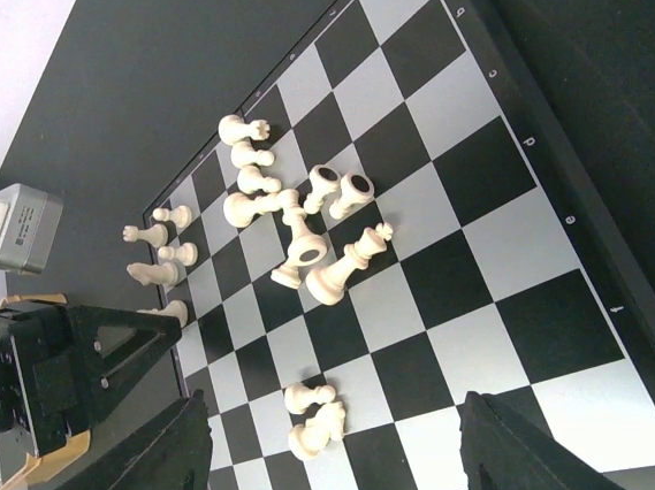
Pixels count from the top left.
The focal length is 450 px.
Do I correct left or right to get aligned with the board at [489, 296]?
right
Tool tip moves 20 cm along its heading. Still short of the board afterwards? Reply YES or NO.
NO
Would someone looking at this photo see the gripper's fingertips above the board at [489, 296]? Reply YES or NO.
NO
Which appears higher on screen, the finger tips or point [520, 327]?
point [520, 327]
